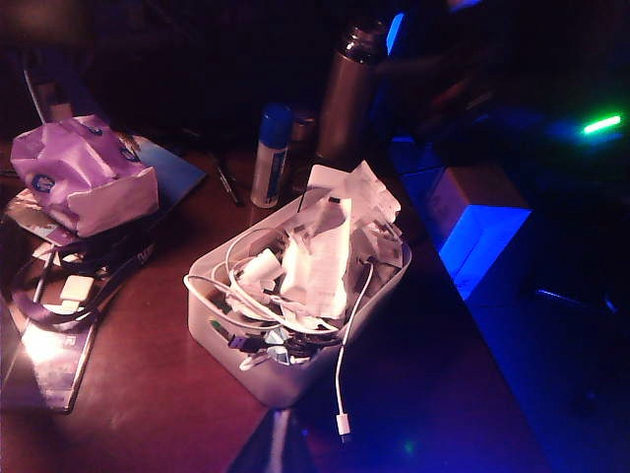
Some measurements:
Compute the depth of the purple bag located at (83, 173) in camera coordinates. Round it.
19 inches
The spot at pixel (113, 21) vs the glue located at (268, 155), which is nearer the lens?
the glue located at (268, 155)
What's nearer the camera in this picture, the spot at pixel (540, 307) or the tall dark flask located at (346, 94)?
the tall dark flask located at (346, 94)
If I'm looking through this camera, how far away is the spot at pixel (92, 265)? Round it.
19 inches
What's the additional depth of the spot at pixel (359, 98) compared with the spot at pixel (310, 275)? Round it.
7 inches
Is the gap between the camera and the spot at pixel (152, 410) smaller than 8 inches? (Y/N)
N
